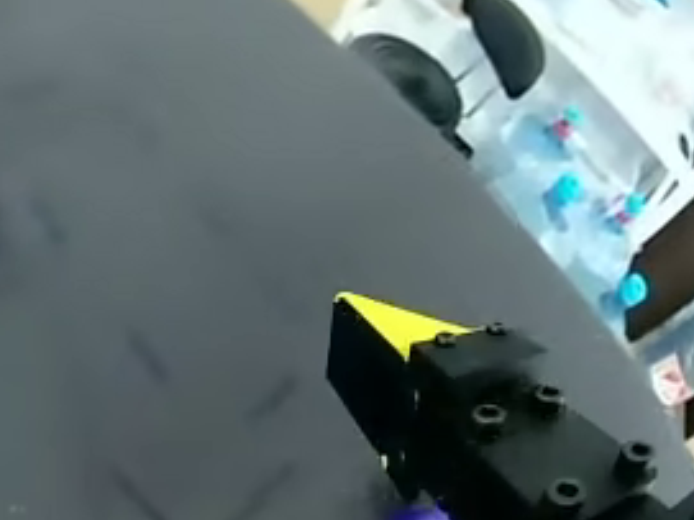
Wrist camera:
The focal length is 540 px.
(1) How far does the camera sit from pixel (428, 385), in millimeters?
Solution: 82
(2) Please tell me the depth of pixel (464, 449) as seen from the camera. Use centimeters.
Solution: 7.1
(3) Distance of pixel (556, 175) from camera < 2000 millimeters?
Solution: yep
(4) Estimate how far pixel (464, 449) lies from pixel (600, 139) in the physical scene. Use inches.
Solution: 66.4
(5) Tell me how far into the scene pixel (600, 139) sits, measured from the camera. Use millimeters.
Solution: 1526
